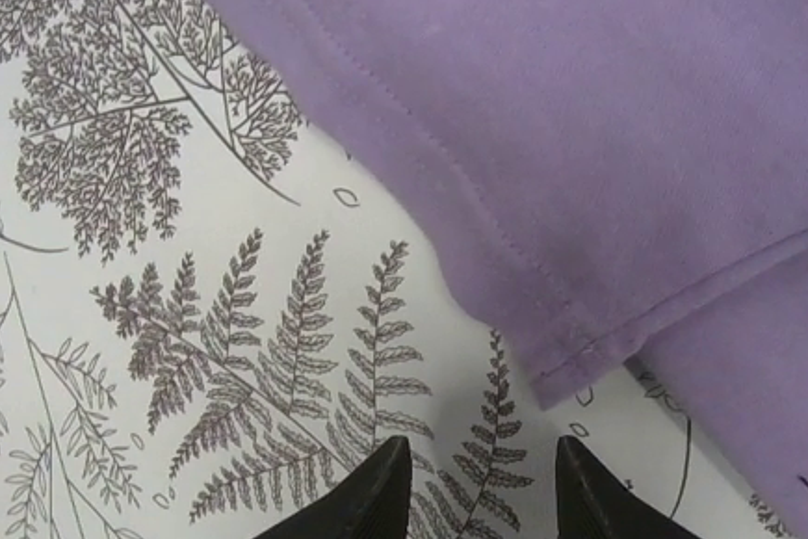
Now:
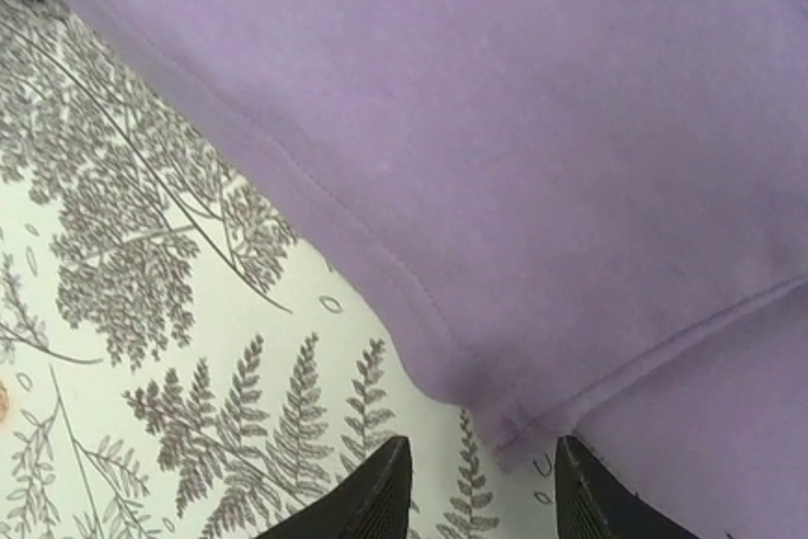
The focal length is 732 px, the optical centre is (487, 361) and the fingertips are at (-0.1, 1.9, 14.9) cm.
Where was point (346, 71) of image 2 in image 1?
out of view
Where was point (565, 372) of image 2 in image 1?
[637, 283]
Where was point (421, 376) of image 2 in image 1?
[457, 284]
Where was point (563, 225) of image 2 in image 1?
[649, 111]
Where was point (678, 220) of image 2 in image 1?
[789, 109]
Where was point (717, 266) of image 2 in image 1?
out of view
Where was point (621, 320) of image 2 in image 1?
[709, 224]
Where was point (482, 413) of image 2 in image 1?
[526, 331]
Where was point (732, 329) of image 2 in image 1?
out of view
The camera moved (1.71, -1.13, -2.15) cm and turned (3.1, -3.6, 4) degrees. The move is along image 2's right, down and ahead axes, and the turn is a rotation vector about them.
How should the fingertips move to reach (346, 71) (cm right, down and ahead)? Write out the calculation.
In image 1: out of view, so can't triangulate
Depth by eye: about 16.1 cm
Right of the camera = (x - centre x) * depth / focal length = (346 - 487) * 16.1 / 732 = -3.1 cm
Down from the camera = (y - centre y) * depth / focal length = (71 - 361) * 16.1 / 732 = -6.4 cm
Offset = (right, down, depth) - fingertips = (-3.1, -6.4, 16.1) - (-0.1, 1.9, 14.9) = (-3.0, -8.3, 1.2) cm
Would the fingertips close on that exact spot? no
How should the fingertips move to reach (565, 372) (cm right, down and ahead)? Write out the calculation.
In image 1: (637, 283)
Lens distortion: small
With the camera's turn undone = (637, 283) rotated by (-3.1, 3.6, -4) degrees = (680, 310)
Parallax in x = 680 - 565 = 115 px
Pixels from centre = 680 - 487 = 193 px
Depth = (focal length * move right - pixels from centre * move ahead) / parallax = (732 * 1.71 - 193 * (-2.15)) / 115 = (1251.72 - (-414.95)) / 115 = 1666.67 / 115 = 14.5 cm
Right of the camera = (x - centre x) * depth / focal length = (565 - 487) * 14.5 / 732 = 1.5 cm
Down from the camera = (y - centre y) * depth / focal length = (372 - 361) * 14.5 / 732 = 0.2 cm
Offset = (right, down, depth) - fingertips = (1.5, 0.2, 14.5) - (-0.1, 1.9, 14.9) = (1.6, -1.7, -0.4) cm
Would the fingertips close on that exact spot? maybe
